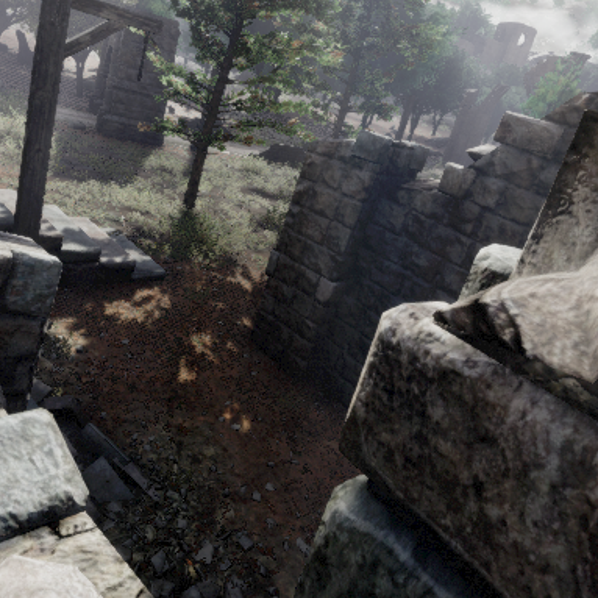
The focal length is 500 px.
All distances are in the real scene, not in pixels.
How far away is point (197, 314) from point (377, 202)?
3975 mm

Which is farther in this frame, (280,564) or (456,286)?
(456,286)

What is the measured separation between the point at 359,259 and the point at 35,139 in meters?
4.91

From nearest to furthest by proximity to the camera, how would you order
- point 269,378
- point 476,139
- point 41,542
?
point 41,542
point 269,378
point 476,139

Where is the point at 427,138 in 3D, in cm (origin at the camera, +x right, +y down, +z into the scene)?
(1531, -1966, 5900)

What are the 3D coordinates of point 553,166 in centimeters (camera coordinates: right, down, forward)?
(297, -159, 588)

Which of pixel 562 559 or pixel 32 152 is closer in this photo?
pixel 562 559

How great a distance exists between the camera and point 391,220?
7352 millimetres

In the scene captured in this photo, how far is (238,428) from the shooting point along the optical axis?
713 centimetres

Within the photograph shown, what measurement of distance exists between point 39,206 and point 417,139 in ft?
178

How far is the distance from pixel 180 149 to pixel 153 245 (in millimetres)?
11146

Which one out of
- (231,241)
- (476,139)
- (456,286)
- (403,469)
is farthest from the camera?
(476,139)

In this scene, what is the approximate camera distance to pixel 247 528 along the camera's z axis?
5827 mm

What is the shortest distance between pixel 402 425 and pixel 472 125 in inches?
1728

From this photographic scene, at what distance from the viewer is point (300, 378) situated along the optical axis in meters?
8.50

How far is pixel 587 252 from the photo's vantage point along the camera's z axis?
3.89ft

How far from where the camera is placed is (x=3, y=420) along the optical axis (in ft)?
7.90

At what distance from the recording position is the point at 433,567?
3.98 feet

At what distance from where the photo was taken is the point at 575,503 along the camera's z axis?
0.97 metres

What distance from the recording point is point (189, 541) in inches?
214

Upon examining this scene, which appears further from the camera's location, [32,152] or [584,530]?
[32,152]

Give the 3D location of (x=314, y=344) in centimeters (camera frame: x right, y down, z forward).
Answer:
(22, 67, 825)

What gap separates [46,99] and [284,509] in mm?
5841
